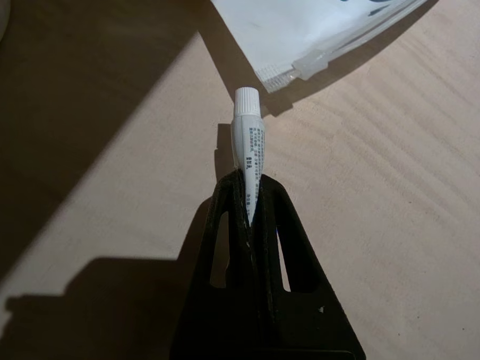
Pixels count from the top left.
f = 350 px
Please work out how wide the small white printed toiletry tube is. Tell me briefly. Around 1.1 cm, I'd say.
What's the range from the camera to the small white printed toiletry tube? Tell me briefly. 12.2 cm.
